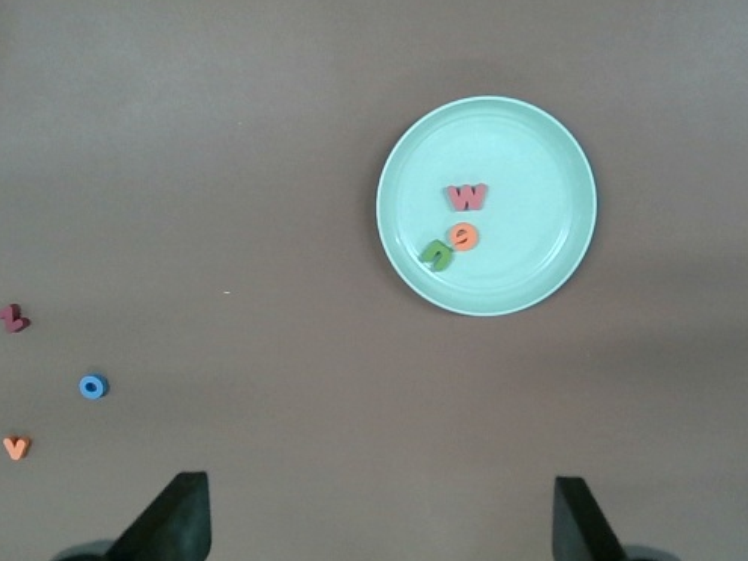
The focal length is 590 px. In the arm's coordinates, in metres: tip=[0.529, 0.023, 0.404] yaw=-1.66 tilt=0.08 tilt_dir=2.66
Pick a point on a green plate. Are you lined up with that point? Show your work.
Green plate: pixel (543, 162)
Where the gripper would land: (423, 258)
Gap right in the picture ~ 0.112 m
Gap up in the picture ~ 0.088 m
Picture right, in the arm's axes = (cos(yaw), sin(yaw)) = (cos(-1.66), sin(-1.66)) = (-0.089, -0.996)
Picture up, in the arm's axes = (-sin(yaw), cos(yaw)) = (0.996, -0.089)
Move = gap right * picture right + gap up * picture up = 0.112 * (-0.089, -0.996) + 0.088 * (0.996, -0.089) = (0.078, -0.119) m
New position = tip + move = (0.529, 0.023) + (0.078, -0.119) = (0.607, -0.096) m
Distance to move = sqrt(0.078**2 + (-0.119)**2) = 0.142 m
Lined up (within 0.02 m)? 0.142 >= 0.02, so no
